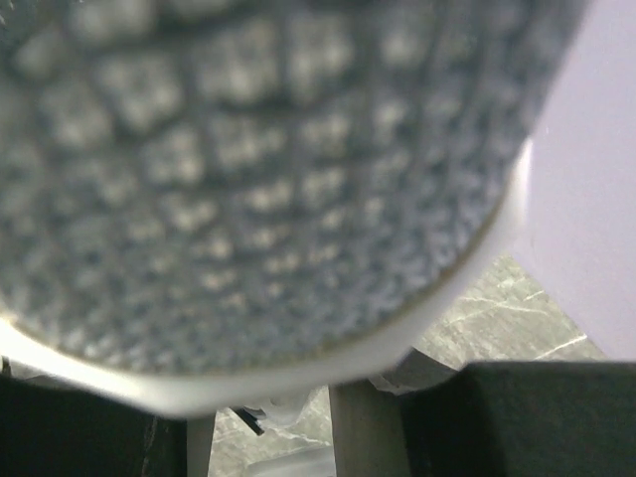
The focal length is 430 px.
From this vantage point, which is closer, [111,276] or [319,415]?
[111,276]

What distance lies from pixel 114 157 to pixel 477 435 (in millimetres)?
40

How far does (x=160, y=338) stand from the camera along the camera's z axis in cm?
5.4

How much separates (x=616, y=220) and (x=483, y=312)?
16.9 centimetres

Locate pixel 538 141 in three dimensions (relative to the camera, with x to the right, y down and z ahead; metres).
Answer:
(0.222, -0.098, 0.449)

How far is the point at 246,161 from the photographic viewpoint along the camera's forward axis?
0.045 m

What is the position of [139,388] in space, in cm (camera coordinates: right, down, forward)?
(-2.5, 2.1, 5.9)

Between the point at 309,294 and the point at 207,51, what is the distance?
31mm

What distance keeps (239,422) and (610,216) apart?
418 millimetres

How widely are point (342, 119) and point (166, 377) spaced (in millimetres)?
42

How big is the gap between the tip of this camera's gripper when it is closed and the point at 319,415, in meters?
0.346

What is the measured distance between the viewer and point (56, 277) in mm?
46

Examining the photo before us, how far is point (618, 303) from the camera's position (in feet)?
1.564

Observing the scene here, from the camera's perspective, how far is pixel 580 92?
387 mm

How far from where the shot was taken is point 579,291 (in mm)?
508

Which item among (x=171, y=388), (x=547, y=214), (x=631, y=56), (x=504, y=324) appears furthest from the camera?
(x=504, y=324)

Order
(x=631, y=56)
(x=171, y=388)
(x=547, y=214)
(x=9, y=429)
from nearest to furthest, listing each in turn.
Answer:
(x=9, y=429)
(x=171, y=388)
(x=631, y=56)
(x=547, y=214)

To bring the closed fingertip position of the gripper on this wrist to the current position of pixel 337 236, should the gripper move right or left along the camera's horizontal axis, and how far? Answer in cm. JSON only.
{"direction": "right", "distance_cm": 1.7}

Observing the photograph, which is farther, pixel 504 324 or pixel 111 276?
pixel 504 324

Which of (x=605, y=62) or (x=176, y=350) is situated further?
(x=605, y=62)

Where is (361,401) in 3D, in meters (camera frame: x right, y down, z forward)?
(0.006, 0.025, 0.065)

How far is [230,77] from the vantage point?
4.1 centimetres

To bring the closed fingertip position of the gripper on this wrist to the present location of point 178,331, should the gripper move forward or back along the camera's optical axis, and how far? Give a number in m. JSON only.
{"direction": "back", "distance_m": 0.095}

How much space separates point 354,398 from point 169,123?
5.4 cm

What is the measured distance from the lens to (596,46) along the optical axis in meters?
0.357

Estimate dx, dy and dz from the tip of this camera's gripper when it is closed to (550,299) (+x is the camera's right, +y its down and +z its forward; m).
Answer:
(0.298, 0.057, 0.395)

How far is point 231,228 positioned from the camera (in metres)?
0.048
